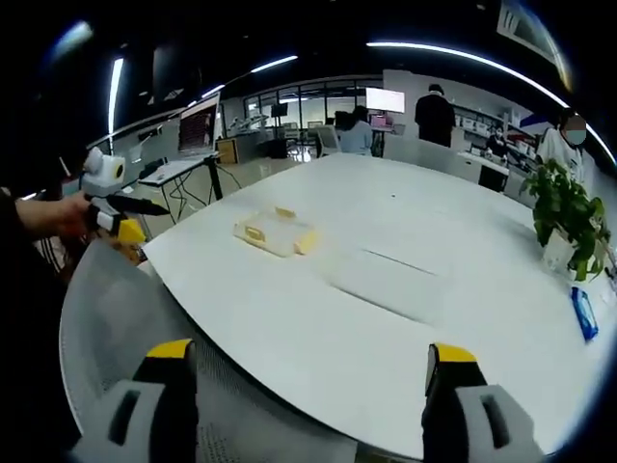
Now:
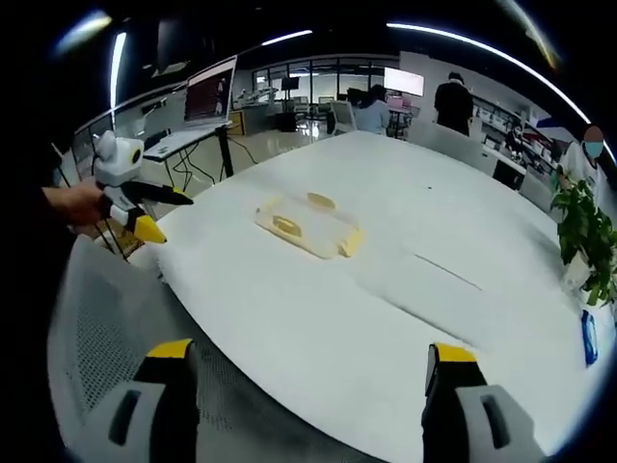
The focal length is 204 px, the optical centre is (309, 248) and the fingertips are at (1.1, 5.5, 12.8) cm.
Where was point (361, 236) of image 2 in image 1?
[316, 237]
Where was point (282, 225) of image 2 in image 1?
[252, 233]
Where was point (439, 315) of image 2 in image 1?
[390, 299]
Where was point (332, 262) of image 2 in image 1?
[290, 260]
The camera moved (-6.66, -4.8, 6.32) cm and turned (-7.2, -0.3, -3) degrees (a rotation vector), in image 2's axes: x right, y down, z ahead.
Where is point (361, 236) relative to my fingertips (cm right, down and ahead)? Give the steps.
Match in image 1: (316, 237)
Lens distortion: small
Without the rotation = (316, 237) rotated by (7.2, 0.3, 3) degrees = (318, 211)
Disparity in x = 318 - 361 = -43 px
Pixels from centre = 318 - 309 = 9 px
Depth = (focal length * move right - pixels from centre * move ahead) / disparity = (204 * (-6.66) - 9 * 6.32) / (-43) = (-1358.64 - 56.88) / (-43) = -1415.52 / (-43) = 32.9 cm
Right of the camera ~ 8.6 cm
Down from the camera ~ -2.1 cm
From the fingertips = (right, down, depth) - fingertips = (8.6, -2.1, 32.9) - (1.1, 5.5, 12.8) = (7.5, -7.6, 20.1) cm
Between the fingers? no
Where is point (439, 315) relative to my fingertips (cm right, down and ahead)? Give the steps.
Match in image 1: (390, 299)
Lens distortion: too large to triangulate
Depth ~ 22.3 cm
Right of the camera ~ 17.4 cm
Down from the camera ~ 9.0 cm
From the fingertips = (right, down, depth) - fingertips = (17.4, 9.0, 22.3) - (1.1, 5.5, 12.8) = (16.3, 3.5, 9.5) cm
Between the fingers? no
